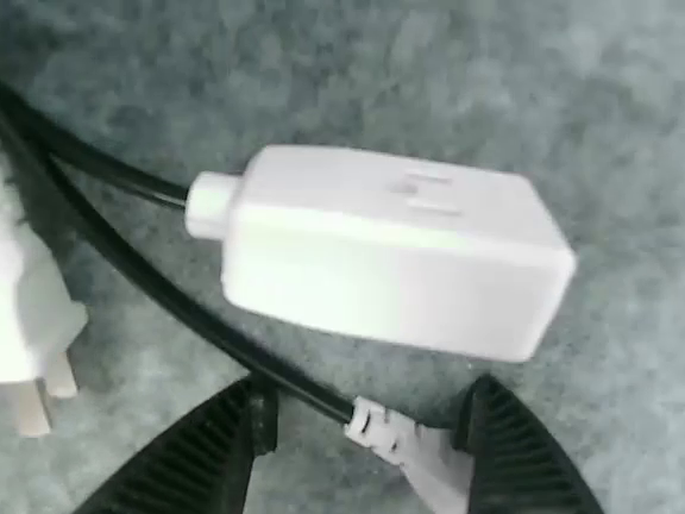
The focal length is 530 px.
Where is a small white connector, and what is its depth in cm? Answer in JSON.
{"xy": [23, 321], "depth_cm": 8.8}
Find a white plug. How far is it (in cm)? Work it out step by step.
Position in the image: (382, 246)
Opposite edges: (187, 214), (570, 277)
Apparent size = √((570 − 187)² + (277 − 214)²) = 388 px
Physical size ≈ 5.6 cm
Distance from the camera = focal length × physical size / apparent size = 530 × 5.6 / 388 = 7.6 cm
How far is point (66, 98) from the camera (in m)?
0.09
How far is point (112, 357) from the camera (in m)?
0.11
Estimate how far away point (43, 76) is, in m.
0.09
